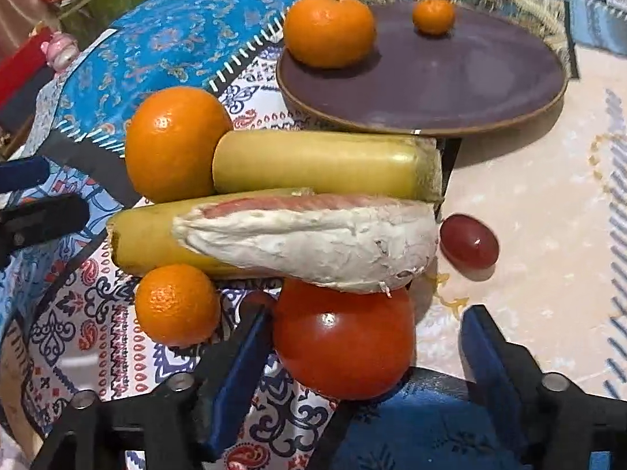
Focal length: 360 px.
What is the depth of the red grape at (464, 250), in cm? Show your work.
Real size ≈ 2.0 cm
Endpoints: (457, 266), (479, 221)
Apparent size = √((479 - 457)² + (266 - 221)²) = 50 px
Depth = focal length · real size / apparent size = 360 · 2.0 / 50 = 14.4 cm
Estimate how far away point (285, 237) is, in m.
0.081
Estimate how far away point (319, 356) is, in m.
0.100
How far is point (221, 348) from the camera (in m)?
0.086
